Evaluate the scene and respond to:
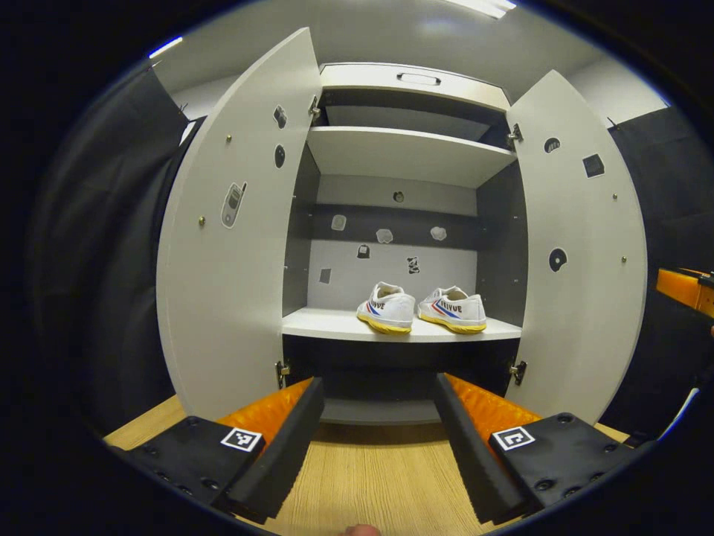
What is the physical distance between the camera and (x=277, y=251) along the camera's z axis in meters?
0.411

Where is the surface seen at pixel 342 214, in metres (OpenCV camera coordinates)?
(-0.043, -0.172, 0.663)

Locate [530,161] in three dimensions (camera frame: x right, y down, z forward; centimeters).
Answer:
(36.1, -26.1, 35.8)

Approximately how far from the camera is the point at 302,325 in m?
0.455

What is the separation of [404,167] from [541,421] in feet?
2.228

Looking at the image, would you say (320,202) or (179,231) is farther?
(320,202)

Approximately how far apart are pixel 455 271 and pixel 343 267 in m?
0.328

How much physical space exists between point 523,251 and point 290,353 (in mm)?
581

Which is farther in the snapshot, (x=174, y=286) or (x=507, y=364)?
(x=507, y=364)

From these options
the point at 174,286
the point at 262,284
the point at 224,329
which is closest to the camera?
the point at 174,286

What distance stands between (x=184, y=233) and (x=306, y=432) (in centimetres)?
19.8

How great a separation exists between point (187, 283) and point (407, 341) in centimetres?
37.7

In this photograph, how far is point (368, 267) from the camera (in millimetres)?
661

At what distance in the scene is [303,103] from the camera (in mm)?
378

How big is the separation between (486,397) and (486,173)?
2.176 feet

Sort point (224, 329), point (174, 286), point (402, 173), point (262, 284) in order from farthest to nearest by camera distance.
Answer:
point (402, 173) → point (262, 284) → point (224, 329) → point (174, 286)

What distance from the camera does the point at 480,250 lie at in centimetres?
62.6

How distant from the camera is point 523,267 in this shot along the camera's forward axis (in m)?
0.422

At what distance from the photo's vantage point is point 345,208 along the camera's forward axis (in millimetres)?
663

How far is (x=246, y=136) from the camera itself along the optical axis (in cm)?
23.3

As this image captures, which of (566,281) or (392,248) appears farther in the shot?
(392,248)

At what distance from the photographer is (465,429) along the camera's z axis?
0.241 ft

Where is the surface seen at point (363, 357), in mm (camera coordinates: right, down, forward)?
(16, 326, 714)
